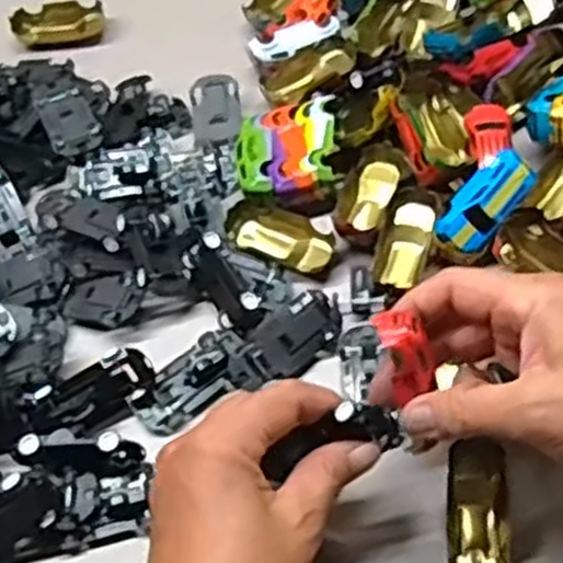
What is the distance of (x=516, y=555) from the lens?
0.407 m

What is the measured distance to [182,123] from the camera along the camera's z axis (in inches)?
22.12

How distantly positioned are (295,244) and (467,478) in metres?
0.167

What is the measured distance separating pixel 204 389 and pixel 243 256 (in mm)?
81

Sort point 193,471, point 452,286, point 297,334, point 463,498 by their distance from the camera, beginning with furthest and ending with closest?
point 297,334 → point 463,498 → point 452,286 → point 193,471

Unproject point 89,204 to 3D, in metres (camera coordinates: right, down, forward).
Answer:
(-0.111, -0.045, 0.509)

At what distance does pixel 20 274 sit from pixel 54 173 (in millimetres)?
80

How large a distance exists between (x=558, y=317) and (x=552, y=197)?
184 millimetres

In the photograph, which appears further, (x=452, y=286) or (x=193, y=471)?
(x=452, y=286)

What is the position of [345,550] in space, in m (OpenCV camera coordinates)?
(0.031, 0.128, 0.416)

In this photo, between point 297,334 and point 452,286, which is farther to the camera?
point 297,334

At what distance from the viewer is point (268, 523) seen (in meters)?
0.328

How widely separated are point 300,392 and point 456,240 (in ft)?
0.512

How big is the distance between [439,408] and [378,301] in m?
0.128

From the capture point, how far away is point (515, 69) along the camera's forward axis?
1.776 feet

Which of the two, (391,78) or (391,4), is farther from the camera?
(391,4)

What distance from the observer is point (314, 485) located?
356 mm

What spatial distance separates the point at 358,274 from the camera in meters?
0.475

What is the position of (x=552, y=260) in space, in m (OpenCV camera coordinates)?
(0.144, -0.011, 0.453)

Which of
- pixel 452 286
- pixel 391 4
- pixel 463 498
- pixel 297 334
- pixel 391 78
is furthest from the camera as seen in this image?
pixel 391 4

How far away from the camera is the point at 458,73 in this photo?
0.536 m

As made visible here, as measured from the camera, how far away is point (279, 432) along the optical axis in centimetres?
35.4

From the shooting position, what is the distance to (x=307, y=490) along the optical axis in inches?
13.84
